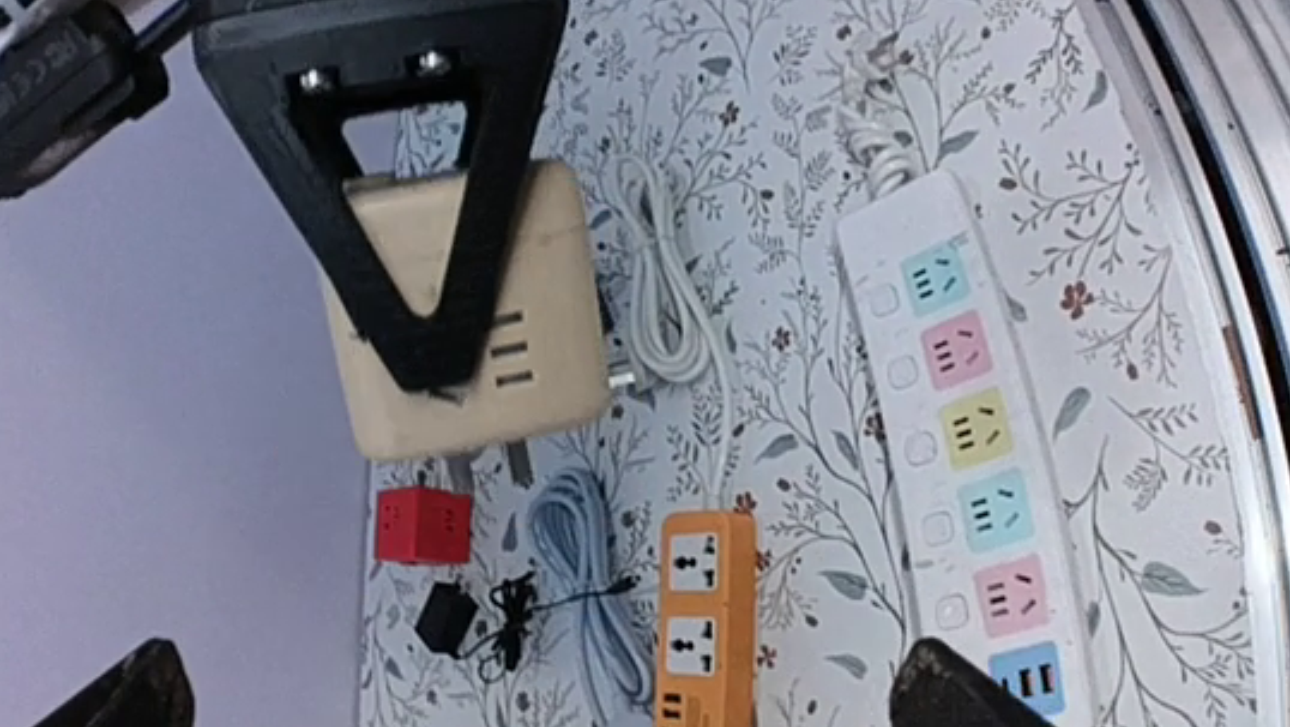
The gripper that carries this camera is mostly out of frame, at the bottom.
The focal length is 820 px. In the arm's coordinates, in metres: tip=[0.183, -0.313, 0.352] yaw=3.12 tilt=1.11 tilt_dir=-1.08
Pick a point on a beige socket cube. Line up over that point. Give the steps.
Beige socket cube: at (538, 382)
Going straight down, the gripper lands at: (1043, 624)
Error right in the picture ~ -0.045 m
Error up in the picture ~ 0.065 m
Picture right, in the arm's axes = (cos(yaw), sin(yaw)) = (cos(3.12), sin(3.12)) = (-1.000, 0.022)
Picture up, in the arm's axes = (-sin(yaw), cos(yaw)) = (-0.022, -1.000)
Move = error right * picture right + error up * picture up = -0.045 * (-1.000, 0.022) + 0.065 * (-0.022, -1.000) = (0.044, -0.066) m
New position = tip + move = (0.183, -0.313) + (0.044, -0.066) = (0.227, -0.379) m
Distance to move = sqrt(0.044**2 + (-0.066)**2) = 0.079 m
Already lined up (within 0.02 m)? 0.079 >= 0.02, so no
